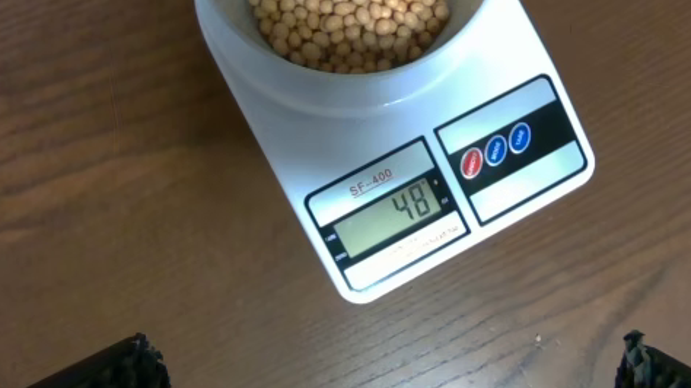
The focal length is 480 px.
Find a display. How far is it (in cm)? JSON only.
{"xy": [400, 210], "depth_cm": 23.8}
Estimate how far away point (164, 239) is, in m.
0.24
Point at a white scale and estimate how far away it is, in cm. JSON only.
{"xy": [407, 181], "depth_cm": 23.7}
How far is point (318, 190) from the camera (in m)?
0.23
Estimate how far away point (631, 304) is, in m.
0.26
